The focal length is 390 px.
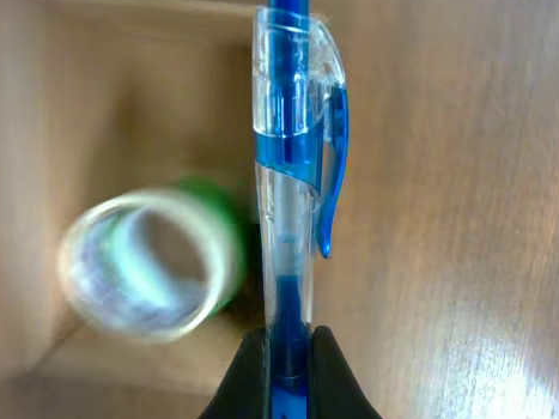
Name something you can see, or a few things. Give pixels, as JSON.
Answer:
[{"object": "pen", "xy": [293, 174]}, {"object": "tape roll", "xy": [145, 275]}]

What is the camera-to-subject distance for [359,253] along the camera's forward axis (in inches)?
11.41

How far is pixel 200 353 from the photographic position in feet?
1.066

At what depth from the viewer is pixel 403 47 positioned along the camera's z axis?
0.251 meters

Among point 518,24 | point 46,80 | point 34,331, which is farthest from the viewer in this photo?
point 34,331

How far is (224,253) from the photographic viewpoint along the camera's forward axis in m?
0.238

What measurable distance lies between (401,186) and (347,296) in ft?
0.309

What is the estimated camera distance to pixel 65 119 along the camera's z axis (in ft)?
0.934

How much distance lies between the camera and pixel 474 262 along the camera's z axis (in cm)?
28.3

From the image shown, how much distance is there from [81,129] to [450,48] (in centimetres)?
26.1

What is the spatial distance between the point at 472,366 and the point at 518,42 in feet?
0.799

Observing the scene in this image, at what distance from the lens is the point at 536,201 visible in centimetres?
26.7

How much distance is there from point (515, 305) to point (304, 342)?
10.77 inches

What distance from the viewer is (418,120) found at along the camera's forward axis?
0.261m

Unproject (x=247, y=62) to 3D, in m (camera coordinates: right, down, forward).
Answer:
(-0.022, -0.099, 0.263)

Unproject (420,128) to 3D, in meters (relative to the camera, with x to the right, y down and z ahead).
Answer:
(0.097, -0.055, 0.263)

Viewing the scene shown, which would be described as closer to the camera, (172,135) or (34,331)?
(172,135)

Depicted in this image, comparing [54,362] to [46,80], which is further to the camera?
[54,362]
